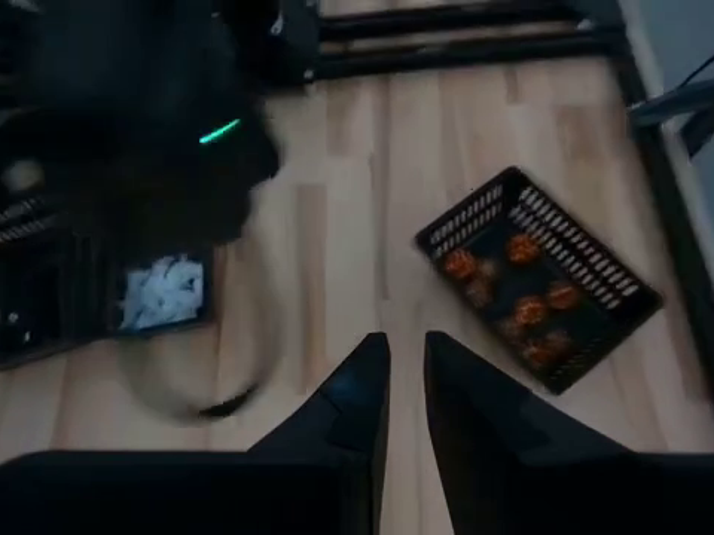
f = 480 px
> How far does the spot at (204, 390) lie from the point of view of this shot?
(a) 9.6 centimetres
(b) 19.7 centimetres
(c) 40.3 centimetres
(c) 40.3 centimetres
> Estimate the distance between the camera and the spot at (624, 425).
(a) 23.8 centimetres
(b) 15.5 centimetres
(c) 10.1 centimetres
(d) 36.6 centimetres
(d) 36.6 centimetres
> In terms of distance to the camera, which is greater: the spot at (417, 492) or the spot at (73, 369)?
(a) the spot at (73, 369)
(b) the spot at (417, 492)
(a) the spot at (73, 369)
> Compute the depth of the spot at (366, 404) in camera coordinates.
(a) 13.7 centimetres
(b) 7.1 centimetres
(b) 7.1 centimetres
